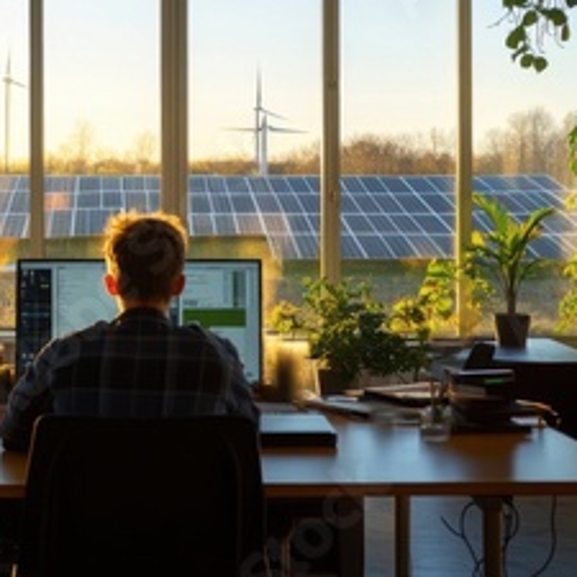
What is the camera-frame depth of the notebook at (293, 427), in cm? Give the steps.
Opposite edges: (259, 432), (336, 432)
Physical size parallel to the image plane: about 16.8 cm
Apparent size = 336 - 259 = 77 px
Focal length: about 1590 px
Distance from the camera = focal length * physical size / apparent size = 1590 * 16.8 / 77 = 346.9 cm
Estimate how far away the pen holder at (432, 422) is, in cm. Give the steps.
Opposite edges: (434, 403), (434, 442)
Physical size parallel to the image plane: about 8.9 cm
Apparent size = 442 - 403 = 39 px
Distance from the camera = focal length * physical size / apparent size = 1590 * 8.9 / 39 = 362.8 cm
